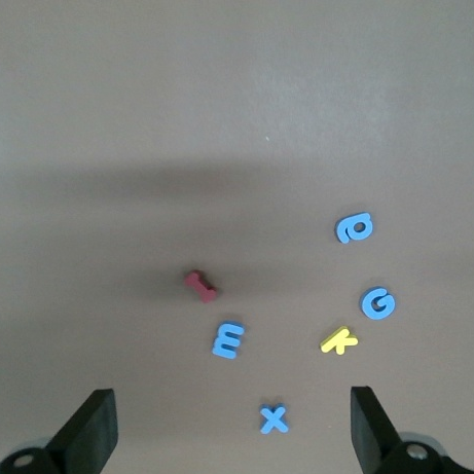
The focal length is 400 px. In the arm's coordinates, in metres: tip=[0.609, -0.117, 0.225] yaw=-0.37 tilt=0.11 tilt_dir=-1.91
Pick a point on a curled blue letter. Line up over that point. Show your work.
Curled blue letter: at (377, 297)
Going straight down, the gripper lands at: (246, 257)
Gap right in the image ≈ 0.131 m
Gap up in the image ≈ -0.044 m
Image right, in the arm's axes = (cos(yaw), sin(yaw)) = (cos(-0.37), sin(-0.37)) = (0.932, -0.362)
Image up, in the arm's axes = (-sin(yaw), cos(yaw)) = (0.362, 0.932)
Move = gap right × image right + gap up × image up = 0.131 × (0.932, -0.362) + (-0.044) × (0.362, 0.932) = (0.106, -0.088) m
New position = tip + move = (0.609, -0.117) + (0.106, -0.088) = (0.715, -0.205) m
Distance to move = √(0.106² + (-0.088)²) = 0.138 m
Lined up to begin with (within 0.02 m)? 0.138 ≥ 0.02, so no
